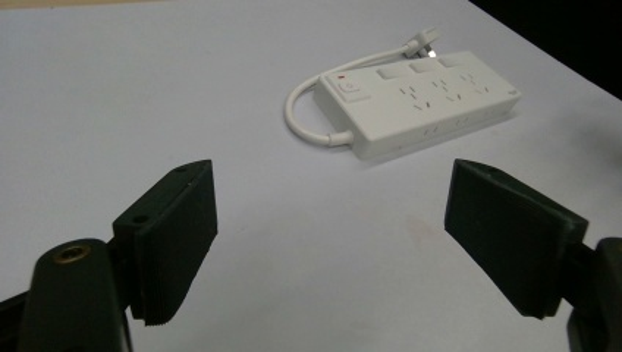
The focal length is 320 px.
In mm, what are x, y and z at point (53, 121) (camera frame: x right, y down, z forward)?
(-191, -41, 234)

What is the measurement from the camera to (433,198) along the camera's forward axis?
26.1 centimetres

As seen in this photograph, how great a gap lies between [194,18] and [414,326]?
36.1cm

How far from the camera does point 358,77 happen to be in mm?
298

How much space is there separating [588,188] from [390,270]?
248 mm

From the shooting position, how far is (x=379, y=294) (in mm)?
204

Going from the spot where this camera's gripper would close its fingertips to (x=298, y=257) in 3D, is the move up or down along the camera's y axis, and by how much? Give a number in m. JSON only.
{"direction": "down", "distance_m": 0.046}

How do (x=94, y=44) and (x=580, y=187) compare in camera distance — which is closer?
(x=94, y=44)

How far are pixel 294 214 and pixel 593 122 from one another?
0.409m

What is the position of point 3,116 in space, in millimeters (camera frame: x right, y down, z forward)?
(-222, -43, 228)

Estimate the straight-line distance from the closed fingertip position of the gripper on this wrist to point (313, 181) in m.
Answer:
0.134

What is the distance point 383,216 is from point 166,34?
0.278m

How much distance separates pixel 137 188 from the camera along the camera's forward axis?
0.706ft

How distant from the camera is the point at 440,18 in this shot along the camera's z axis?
0.478 meters

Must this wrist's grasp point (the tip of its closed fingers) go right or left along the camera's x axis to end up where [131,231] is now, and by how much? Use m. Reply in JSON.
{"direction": "left", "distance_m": 0.048}

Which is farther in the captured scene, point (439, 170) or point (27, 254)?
point (439, 170)

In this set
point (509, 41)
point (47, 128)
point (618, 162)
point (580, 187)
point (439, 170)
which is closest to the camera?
point (47, 128)

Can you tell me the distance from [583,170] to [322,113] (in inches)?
10.98

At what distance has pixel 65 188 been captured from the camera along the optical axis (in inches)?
8.09

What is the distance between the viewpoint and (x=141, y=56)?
294 millimetres

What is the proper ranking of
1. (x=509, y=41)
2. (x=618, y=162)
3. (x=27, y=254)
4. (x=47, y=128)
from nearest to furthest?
(x=27, y=254) → (x=47, y=128) → (x=618, y=162) → (x=509, y=41)

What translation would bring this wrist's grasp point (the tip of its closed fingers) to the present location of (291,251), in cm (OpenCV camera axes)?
(-2.3, 4.2, 9.6)

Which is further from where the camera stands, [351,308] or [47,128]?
[47,128]

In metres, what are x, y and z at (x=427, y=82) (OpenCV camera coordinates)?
(0.117, -0.094, 0.318)

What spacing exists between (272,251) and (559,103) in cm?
41.8

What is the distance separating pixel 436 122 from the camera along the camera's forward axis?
0.286 meters

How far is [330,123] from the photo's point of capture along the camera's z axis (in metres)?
0.290
